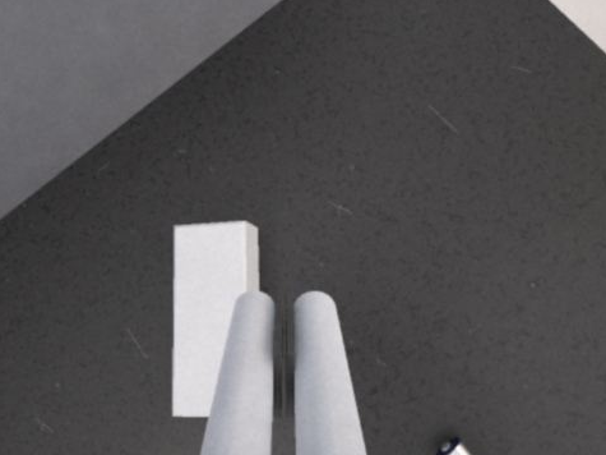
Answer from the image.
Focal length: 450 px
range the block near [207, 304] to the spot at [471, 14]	197 mm
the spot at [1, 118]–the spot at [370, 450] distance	443 mm
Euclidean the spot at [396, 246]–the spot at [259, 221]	70 mm
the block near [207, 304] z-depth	206 mm
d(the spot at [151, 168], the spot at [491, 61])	188 mm
